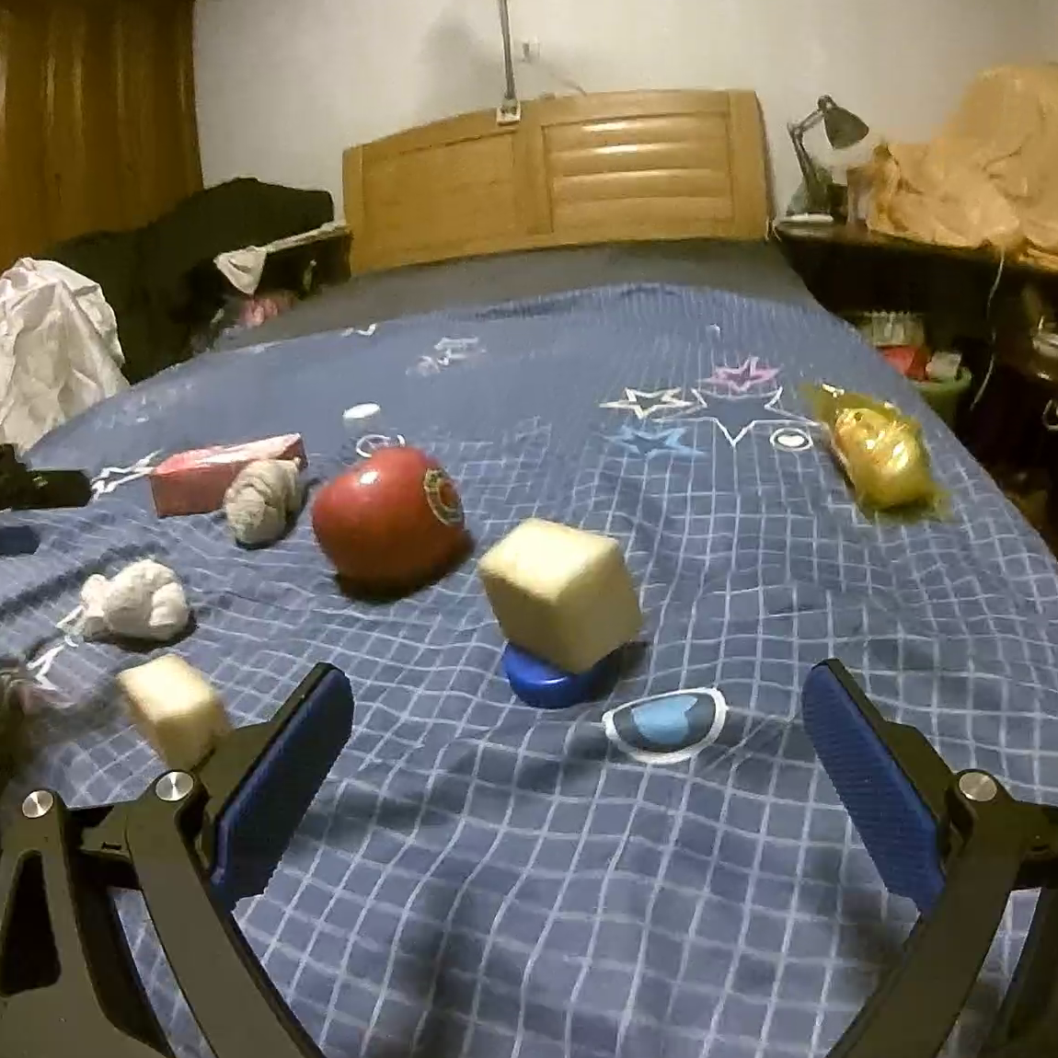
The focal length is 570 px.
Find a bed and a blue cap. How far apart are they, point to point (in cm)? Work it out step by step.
Bed: at (671, 891), depth ≈ 12.1 cm
Blue cap: at (556, 684), depth ≈ 19.3 cm
Difference in the image plane ≈ 4.9 cm
Depth difference = 19.3 - 12.1 = 7.2 cm
Distance = √(difference in the image plane² + depth difference²) = √(4.9² + 7.2²) = 8.7 cm
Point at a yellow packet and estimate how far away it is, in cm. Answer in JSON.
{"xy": [878, 447], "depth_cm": 27.3}
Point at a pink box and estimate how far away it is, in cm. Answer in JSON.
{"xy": [224, 470], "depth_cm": 36.2}
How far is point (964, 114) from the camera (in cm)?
113.1
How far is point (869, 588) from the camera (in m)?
0.222
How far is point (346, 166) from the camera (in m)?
1.766
